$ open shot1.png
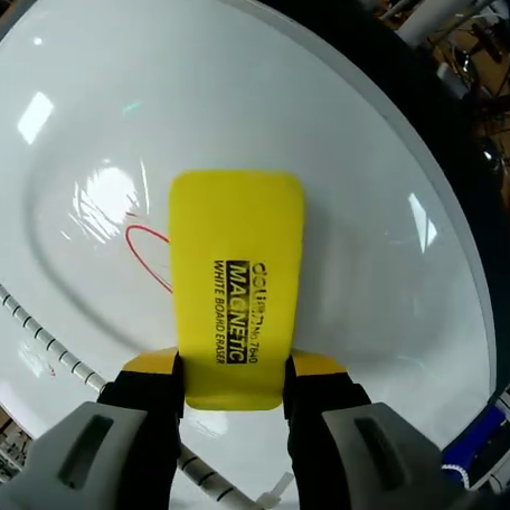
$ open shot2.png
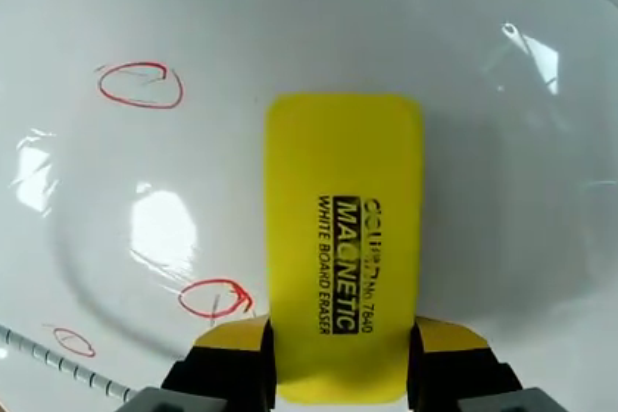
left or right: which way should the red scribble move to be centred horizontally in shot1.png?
right
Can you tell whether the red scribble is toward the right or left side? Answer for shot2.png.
left
